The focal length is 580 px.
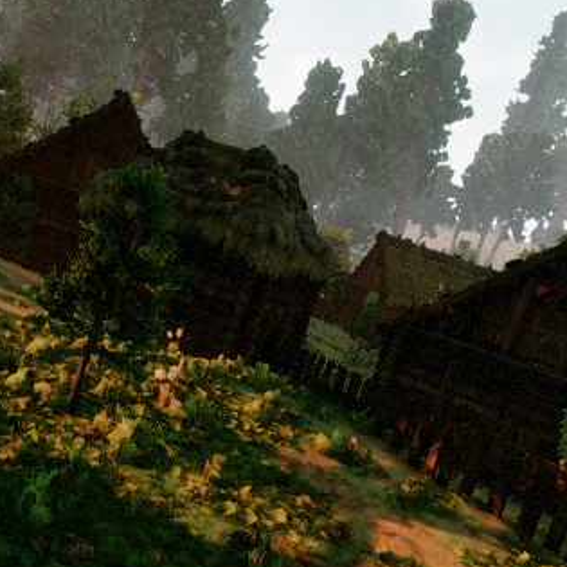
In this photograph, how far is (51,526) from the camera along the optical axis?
16.3 feet

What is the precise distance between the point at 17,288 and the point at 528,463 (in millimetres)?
15206

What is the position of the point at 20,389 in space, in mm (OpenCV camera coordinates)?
(-3748, 1513, 7648)

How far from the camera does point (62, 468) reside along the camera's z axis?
18.6 feet

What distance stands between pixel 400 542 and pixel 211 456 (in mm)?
2636

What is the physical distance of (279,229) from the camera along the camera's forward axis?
1575cm

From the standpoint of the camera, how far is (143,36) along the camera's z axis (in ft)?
255

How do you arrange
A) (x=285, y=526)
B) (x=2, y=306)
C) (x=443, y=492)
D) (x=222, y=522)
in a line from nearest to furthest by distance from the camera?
(x=222, y=522) → (x=285, y=526) → (x=443, y=492) → (x=2, y=306)

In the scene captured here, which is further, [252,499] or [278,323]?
[278,323]

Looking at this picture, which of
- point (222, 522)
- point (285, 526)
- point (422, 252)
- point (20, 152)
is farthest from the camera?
point (422, 252)

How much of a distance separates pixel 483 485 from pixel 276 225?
9.42m

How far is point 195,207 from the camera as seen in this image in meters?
16.5

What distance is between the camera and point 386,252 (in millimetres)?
44043

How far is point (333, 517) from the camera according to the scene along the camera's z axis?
756 centimetres

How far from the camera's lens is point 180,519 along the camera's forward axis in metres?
6.04

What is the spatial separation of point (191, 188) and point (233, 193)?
4.02 feet

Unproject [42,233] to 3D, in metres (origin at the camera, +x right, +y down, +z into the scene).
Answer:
(-10.15, -2.10, 22.90)

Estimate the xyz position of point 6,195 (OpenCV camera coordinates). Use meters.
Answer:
(-10.73, -3.40, 20.94)

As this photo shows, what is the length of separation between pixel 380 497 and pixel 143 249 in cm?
515

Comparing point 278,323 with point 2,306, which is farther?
point 278,323

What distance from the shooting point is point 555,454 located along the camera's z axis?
55.6 ft

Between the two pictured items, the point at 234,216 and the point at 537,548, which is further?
the point at 234,216

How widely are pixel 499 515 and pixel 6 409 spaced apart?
26.8ft
